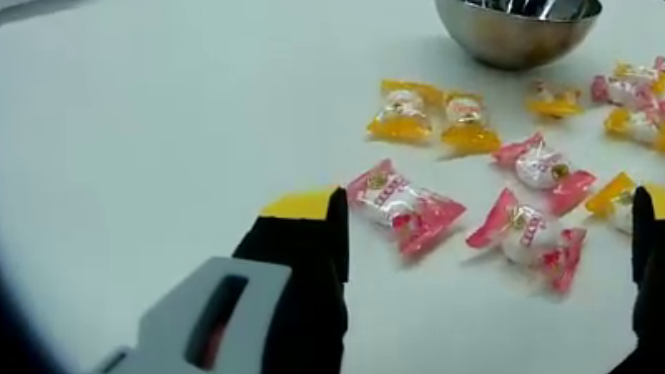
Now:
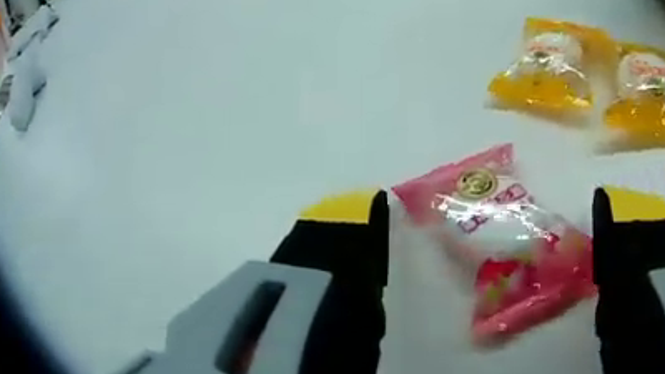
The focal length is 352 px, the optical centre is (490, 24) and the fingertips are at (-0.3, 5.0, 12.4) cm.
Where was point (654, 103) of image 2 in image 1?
[470, 128]
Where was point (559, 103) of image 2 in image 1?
[412, 133]
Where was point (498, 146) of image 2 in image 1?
[383, 160]
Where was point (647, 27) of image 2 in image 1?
[466, 78]
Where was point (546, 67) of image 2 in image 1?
[401, 112]
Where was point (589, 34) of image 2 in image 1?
[425, 89]
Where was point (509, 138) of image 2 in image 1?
[387, 156]
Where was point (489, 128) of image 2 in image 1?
[368, 152]
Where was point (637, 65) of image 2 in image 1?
[458, 106]
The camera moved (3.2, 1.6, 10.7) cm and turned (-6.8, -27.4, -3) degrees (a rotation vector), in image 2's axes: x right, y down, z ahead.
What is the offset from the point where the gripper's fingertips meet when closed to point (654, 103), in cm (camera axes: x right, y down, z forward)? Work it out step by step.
Match in image 1: (470, 128)
Lens distortion: too large to triangulate
Estimated depth ≈ 15.1 cm
Right of the camera ≈ 7.7 cm
Down from the camera ≈ 3.8 cm
Offset = (right, down, depth) - fingertips = (7.7, 3.8, 15.1) - (-0.3, 5.0, 12.4) = (8.0, -1.2, 2.7) cm
Would closing now pinch that exact spot? no
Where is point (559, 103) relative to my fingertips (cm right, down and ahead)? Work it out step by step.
Match in image 1: (412, 133)
Lens distortion: too large to triangulate
Estimated depth ≈ 16.7 cm
Right of the camera ≈ 3.4 cm
Down from the camera ≈ 3.9 cm
Offset = (right, down, depth) - fingertips = (3.4, 3.9, 16.7) - (-0.3, 5.0, 12.4) = (3.7, -1.1, 4.3) cm
Would closing now pinch that exact spot? no
